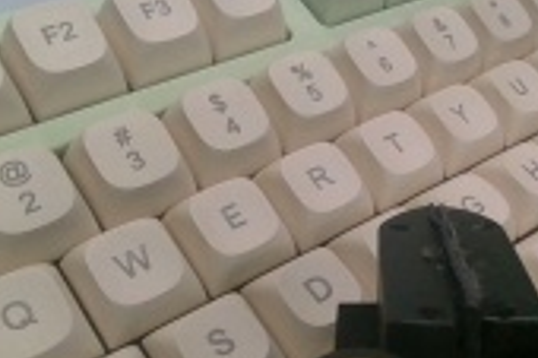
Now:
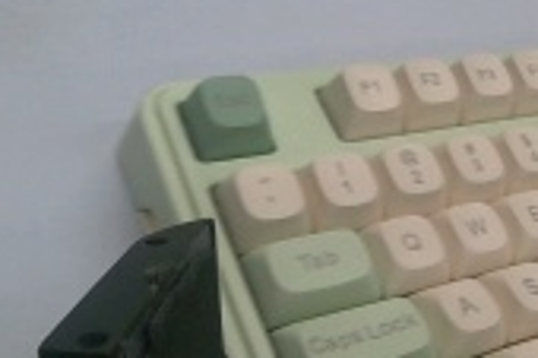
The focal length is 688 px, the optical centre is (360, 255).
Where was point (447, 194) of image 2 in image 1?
[94, 215]
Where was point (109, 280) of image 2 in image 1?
out of view
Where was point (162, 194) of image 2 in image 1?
out of view
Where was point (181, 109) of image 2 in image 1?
out of view
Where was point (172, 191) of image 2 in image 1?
out of view
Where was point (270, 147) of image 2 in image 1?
out of view
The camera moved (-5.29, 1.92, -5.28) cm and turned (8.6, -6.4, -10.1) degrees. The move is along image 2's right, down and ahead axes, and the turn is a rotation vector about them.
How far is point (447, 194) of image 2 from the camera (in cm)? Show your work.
Same point in image 1: (94, 215)
Lens distortion: small
With the camera's turn undone = (94, 215) rotated by (-8.6, 6.4, 10.1) degrees = (181, 280)
Disparity in x = 181 - 447 = -266 px
Pixels from centre = 181 - 360 = -179 px
Depth = (focal length * move right - pixels from centre * move ahead) / disparity = (688 * (-5.29) - (-179) * (-5.28)) / (-266) = (-3639.52 - 945.12) / (-266) = -4584.64 / (-266) = 17.2 cm
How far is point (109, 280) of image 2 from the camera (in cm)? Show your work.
Same point in image 1: out of view, so can't triangulate
Depth ~ 8.2 cm
